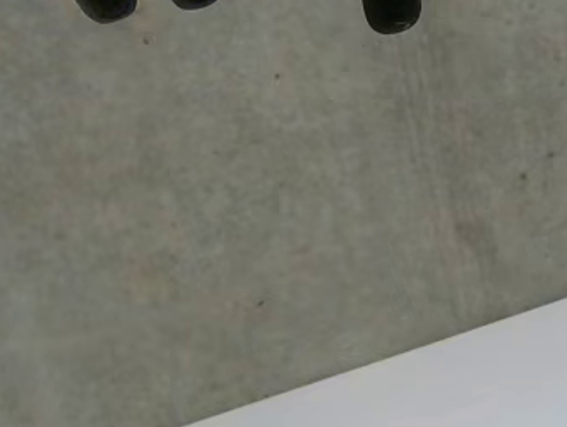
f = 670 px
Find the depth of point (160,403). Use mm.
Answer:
709 millimeters
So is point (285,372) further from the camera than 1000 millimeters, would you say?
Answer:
no
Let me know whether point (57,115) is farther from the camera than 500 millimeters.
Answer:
yes
